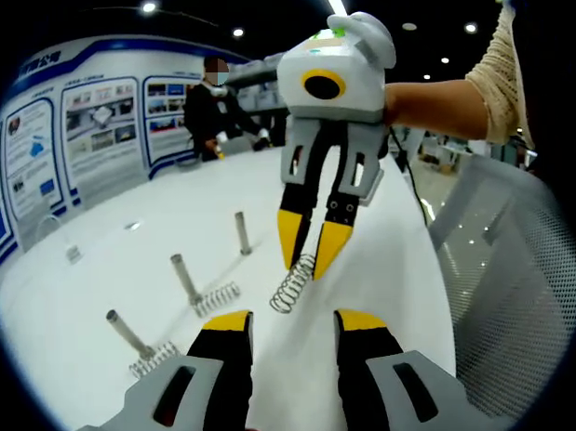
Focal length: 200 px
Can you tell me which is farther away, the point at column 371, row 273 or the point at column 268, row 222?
The point at column 268, row 222

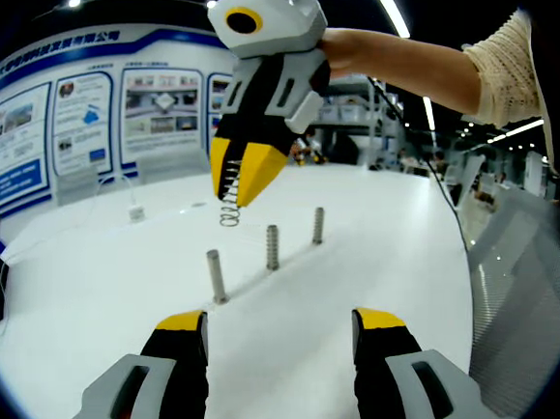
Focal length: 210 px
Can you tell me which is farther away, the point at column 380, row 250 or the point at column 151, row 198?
The point at column 151, row 198

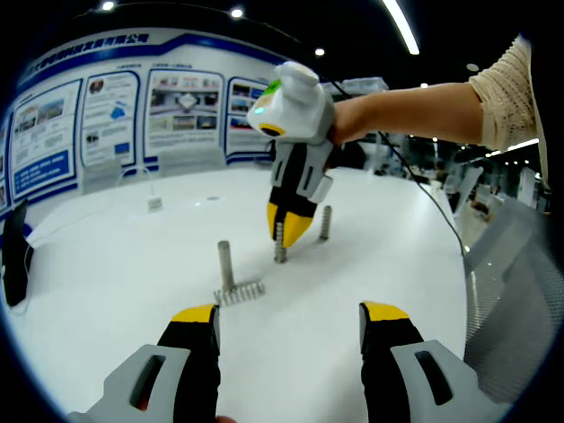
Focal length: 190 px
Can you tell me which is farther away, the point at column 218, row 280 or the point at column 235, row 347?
The point at column 218, row 280

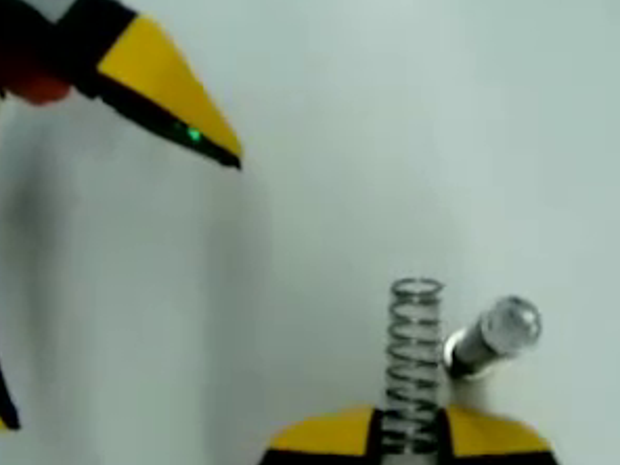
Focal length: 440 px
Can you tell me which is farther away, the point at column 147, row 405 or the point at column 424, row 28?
The point at column 424, row 28

